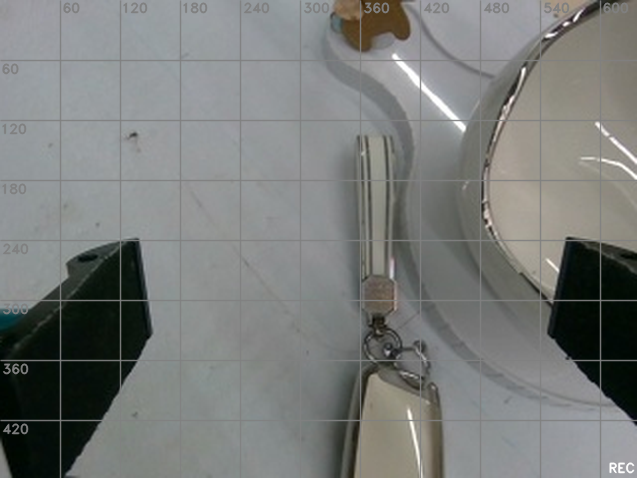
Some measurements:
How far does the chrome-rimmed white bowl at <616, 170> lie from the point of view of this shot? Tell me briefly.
Roughly 8.0 in from the viewpoint.

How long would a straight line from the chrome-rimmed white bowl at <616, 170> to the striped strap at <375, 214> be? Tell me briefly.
Somewhere around 4.4 in.

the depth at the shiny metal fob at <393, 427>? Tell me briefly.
Around 7.2 in.

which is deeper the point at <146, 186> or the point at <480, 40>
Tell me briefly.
The point at <480, 40> is farther.

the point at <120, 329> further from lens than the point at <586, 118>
No

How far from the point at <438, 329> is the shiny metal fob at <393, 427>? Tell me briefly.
Straight line: 1.9 in.

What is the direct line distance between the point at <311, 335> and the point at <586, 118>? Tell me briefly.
Looks like 6.1 in.

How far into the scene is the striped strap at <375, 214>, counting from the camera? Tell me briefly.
The striped strap at <375, 214> sits about 8.3 in away.

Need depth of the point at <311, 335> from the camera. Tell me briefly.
7.9 in from the camera.

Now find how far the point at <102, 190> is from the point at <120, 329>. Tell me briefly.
The distance is about 6.3 in.

